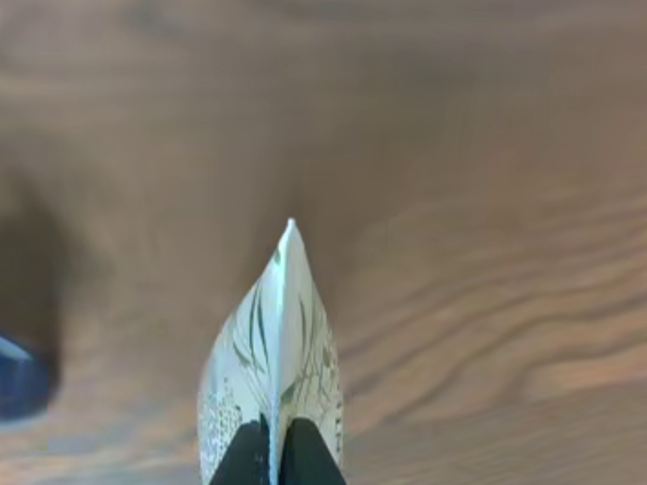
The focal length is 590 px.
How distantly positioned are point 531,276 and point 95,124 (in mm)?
275

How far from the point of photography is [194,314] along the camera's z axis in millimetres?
332

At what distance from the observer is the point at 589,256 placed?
1.189 ft

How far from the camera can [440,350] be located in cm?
34.2

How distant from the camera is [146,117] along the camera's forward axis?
0.353 metres

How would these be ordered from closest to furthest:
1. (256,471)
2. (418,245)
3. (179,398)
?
(256,471)
(179,398)
(418,245)

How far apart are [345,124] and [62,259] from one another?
18.6 centimetres

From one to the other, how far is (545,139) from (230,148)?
0.193 m

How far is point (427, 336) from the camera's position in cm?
34.3

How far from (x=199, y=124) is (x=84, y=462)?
0.670ft

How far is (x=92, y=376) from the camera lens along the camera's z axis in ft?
1.050

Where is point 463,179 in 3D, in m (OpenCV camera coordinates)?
(0.084, -0.038, 0.365)

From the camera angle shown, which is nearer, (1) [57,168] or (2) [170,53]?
(1) [57,168]

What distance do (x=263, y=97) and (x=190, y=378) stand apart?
17.3 centimetres

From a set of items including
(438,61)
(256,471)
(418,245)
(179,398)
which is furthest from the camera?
(438,61)

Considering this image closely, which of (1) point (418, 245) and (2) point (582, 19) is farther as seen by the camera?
(2) point (582, 19)

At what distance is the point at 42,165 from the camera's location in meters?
0.341

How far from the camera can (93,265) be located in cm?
33.2

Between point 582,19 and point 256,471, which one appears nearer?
point 256,471

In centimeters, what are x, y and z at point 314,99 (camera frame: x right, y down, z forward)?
(-0.6, -8.8, 36.6)

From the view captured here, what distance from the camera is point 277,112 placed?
362 millimetres

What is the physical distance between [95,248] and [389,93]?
7.90 inches

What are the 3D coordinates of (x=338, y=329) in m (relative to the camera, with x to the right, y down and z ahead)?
(0.008, 0.049, 0.339)
